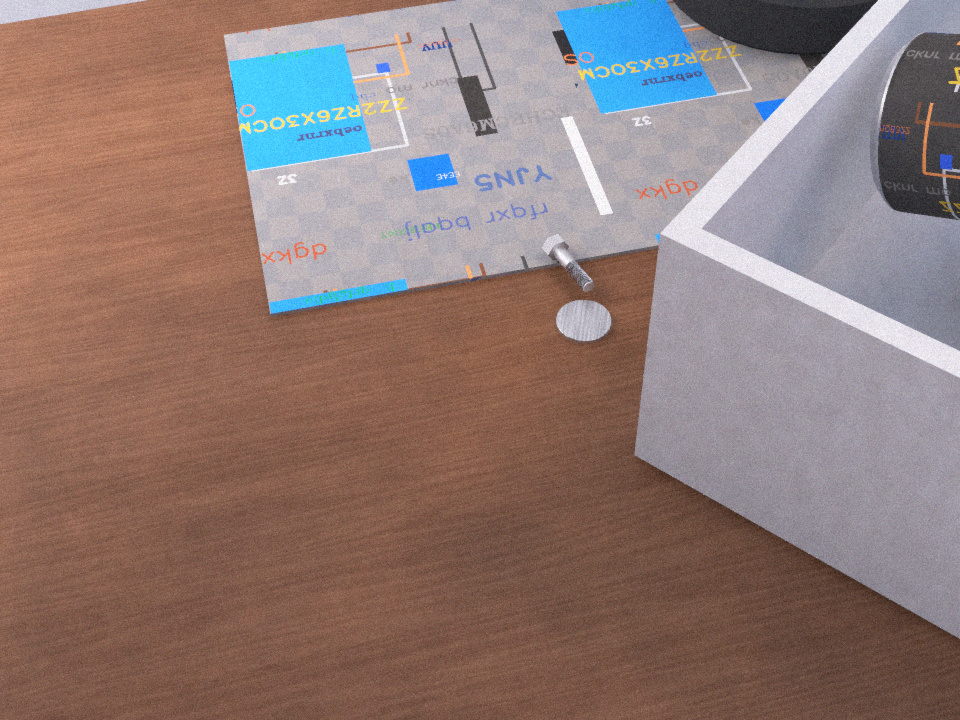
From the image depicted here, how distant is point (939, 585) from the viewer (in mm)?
451

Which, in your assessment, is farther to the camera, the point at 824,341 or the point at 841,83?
the point at 841,83

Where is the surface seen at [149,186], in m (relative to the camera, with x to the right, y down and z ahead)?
(-0.156, -0.082, 0.626)

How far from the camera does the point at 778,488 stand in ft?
1.552

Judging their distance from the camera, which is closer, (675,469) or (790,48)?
(675,469)

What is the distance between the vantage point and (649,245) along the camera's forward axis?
591 mm

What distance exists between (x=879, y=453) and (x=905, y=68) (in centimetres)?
14.0

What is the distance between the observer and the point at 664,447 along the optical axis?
1.643ft

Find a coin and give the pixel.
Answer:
(583, 321)

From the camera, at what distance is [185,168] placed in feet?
2.078

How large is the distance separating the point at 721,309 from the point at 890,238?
7.51 inches

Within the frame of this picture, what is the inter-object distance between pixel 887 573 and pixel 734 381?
0.293ft

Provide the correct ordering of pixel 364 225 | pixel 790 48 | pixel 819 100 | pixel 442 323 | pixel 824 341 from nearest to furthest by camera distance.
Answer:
1. pixel 824 341
2. pixel 819 100
3. pixel 442 323
4. pixel 364 225
5. pixel 790 48

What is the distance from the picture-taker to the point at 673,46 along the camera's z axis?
0.684m

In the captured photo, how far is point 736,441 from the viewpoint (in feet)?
1.544

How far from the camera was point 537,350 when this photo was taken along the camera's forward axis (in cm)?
55.5

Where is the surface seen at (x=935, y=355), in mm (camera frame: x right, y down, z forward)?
(134, -1, 390)

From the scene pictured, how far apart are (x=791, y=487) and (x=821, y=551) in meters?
0.031
